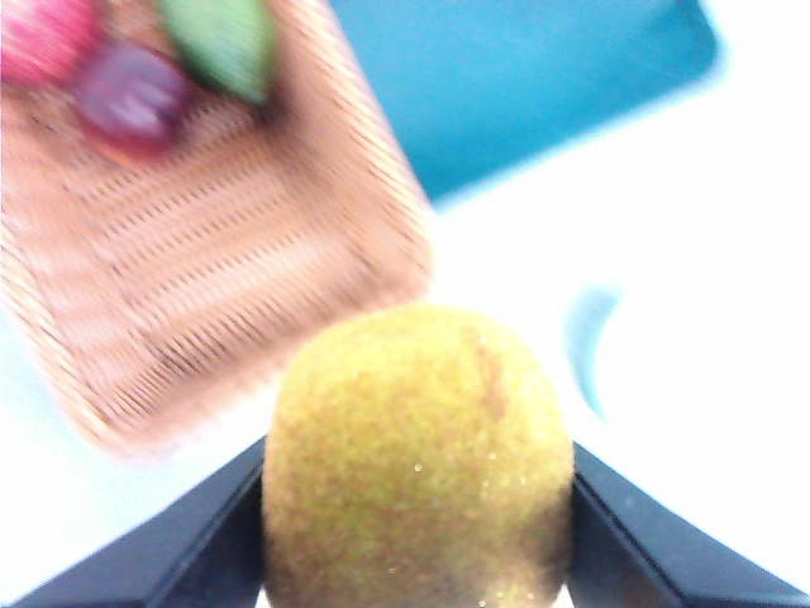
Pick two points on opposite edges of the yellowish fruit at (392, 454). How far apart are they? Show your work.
True size ~ 4.8 cm
Edges: (266, 454), (572, 454)
Apparent size = 572 - 266 = 306 px
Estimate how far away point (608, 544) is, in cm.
8.5
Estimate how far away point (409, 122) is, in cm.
37.2
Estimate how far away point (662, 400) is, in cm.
38.2
